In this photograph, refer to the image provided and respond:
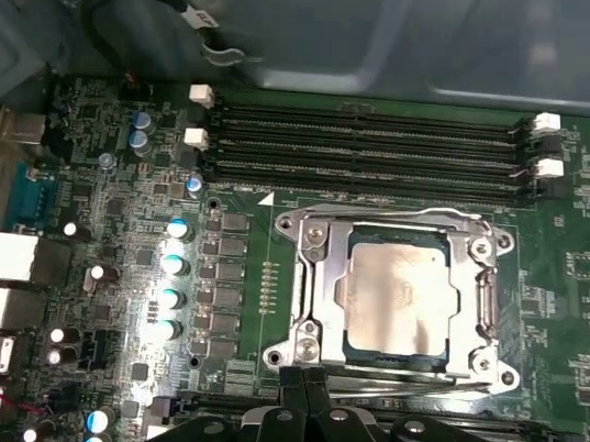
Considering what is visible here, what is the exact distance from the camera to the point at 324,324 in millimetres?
174

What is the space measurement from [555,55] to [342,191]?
0.315 ft

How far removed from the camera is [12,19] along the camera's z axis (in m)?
0.13

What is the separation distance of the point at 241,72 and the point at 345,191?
0.235 feet

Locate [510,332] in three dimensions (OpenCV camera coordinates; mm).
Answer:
(89, 46, 183)

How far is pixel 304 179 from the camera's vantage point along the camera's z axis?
191mm

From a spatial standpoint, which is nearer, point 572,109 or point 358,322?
point 358,322

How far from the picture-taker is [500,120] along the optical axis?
20.0 cm

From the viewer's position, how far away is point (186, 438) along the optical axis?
9.7cm

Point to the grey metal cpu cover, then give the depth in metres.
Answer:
[325,280], 0.178 metres

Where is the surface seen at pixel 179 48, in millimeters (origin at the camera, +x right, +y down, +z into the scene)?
(-48, -72, 179)

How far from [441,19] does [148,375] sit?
0.567 ft

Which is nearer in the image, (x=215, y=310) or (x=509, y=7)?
(x=509, y=7)

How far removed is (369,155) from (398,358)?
8.6 centimetres

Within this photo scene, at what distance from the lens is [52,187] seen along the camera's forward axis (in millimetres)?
185

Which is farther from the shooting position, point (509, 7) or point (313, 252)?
point (313, 252)

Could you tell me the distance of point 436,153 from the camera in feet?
0.64

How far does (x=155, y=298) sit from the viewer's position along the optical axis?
178 mm
